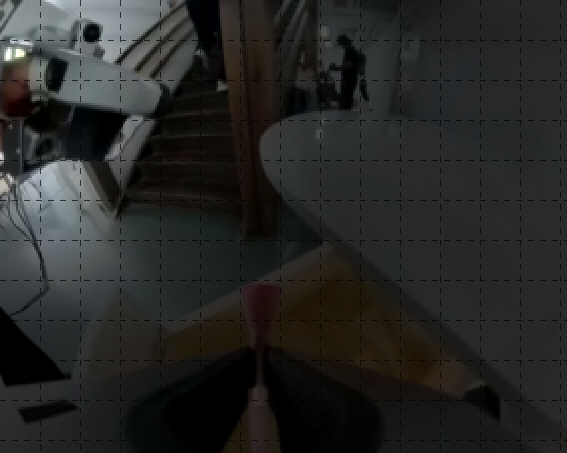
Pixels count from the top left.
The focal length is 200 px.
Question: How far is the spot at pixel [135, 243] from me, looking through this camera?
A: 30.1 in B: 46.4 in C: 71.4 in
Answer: B

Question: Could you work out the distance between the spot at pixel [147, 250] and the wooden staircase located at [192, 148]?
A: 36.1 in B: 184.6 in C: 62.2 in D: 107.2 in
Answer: A

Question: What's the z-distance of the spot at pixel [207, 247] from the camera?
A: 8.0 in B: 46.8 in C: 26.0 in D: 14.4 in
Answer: B

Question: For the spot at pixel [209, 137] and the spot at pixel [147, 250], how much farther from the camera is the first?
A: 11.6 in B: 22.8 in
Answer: A

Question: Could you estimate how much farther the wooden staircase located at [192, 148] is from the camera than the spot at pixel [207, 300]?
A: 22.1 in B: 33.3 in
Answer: A

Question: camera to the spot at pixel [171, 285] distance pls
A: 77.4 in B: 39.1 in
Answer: B

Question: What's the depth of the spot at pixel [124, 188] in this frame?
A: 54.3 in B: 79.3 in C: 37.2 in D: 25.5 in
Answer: A

